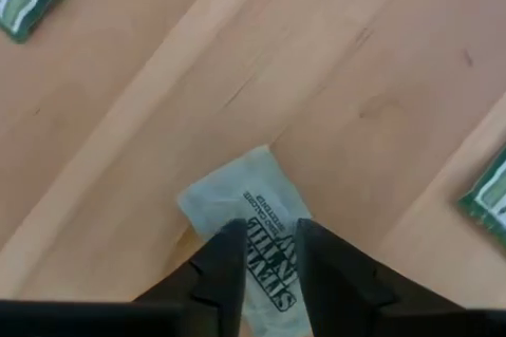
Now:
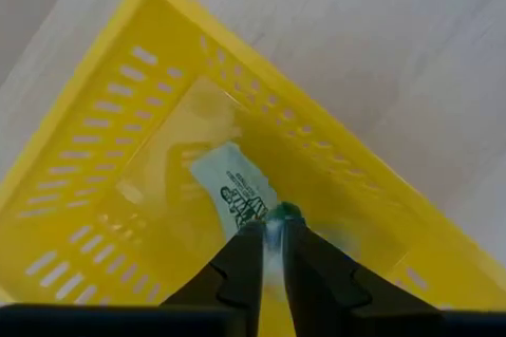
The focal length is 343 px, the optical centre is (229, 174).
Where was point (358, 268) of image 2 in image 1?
on the gripper
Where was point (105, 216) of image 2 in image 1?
out of view
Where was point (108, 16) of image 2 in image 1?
out of view
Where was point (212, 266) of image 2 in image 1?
on the gripper
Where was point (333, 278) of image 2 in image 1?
on the gripper
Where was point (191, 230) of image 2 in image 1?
out of view
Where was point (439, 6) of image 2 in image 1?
out of view
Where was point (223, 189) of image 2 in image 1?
moved
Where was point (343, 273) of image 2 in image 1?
on the gripper
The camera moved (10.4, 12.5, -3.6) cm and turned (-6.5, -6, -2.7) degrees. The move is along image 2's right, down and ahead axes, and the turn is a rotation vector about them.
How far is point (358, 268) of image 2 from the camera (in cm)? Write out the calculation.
In image 1: it moves with the camera, so can't triangulate
Depth by eye: about 7.1 cm
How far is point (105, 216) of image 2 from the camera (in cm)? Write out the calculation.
In image 1: out of view, so can't triangulate
Depth by eye: about 15.9 cm
